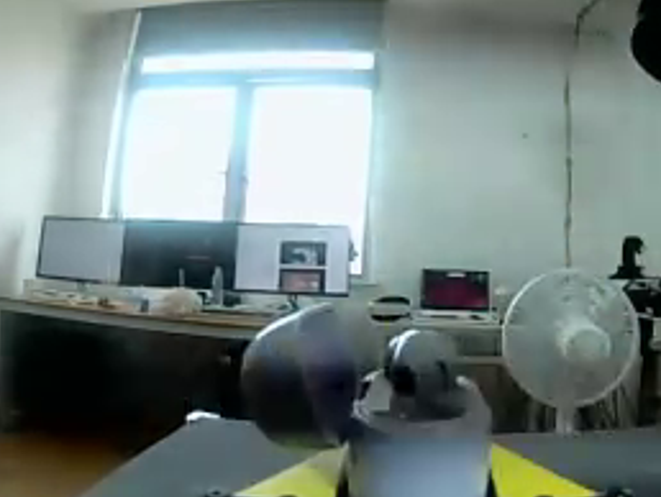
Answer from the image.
Q1. Camera distance of the spot at (83, 85) (meters)? Number only.
A1. 3.16

Q2. What depth would a depth sensor at the camera report for the spot at (188, 459) (meters)? Number only.
A2. 0.52

Q3. Please report the distance between the lens and the spot at (244, 195). Use meters. Number only.
A3. 3.09

Q4. What's the 3D distance the spot at (188, 459) to the spot at (234, 47) (meters)? Number only.
A4. 2.97

Q5. Which one's nearer, the spot at (234, 47) or the spot at (336, 239)?
A5. spot at (336, 239)

Q6. does the camera sit more than 2 m from the spot at (598, 239)
Return a boolean.
A6. True

Q7. Are the camera and the spot at (249, 144) less than 1 m apart? Return a boolean.
A7. False

Q8. how far is the spot at (336, 239) from the spot at (83, 85) in real life
Use meters. Number only.
A8. 2.05

